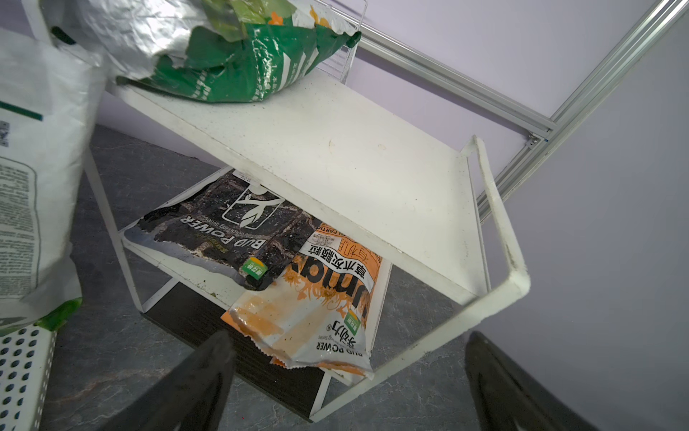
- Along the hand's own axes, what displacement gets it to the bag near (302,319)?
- left 4.3 centimeters / down 10.1 centimeters / forward 9.8 centimeters
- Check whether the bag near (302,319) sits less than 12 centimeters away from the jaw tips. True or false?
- false
